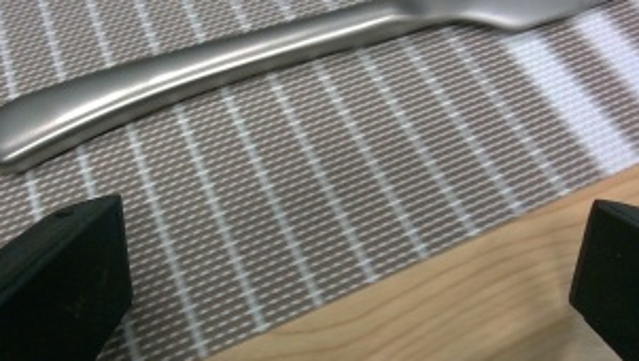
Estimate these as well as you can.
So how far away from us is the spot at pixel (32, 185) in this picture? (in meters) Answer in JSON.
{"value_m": 0.11}
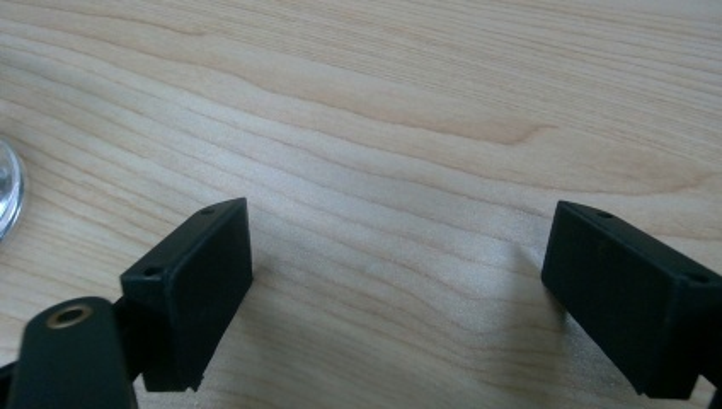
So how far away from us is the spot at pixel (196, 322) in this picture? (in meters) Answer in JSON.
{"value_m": 0.07}
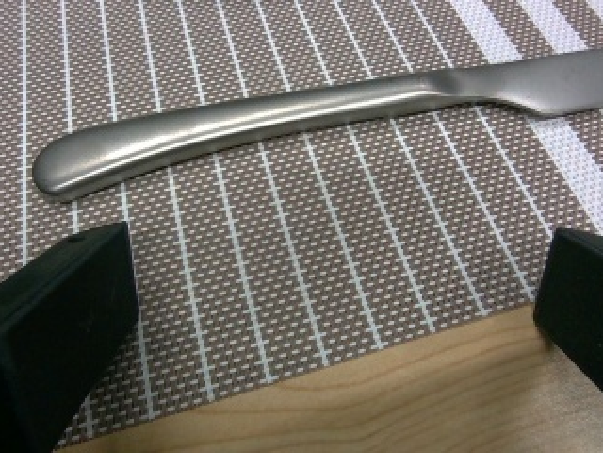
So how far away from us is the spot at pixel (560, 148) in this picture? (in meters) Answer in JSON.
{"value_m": 0.12}
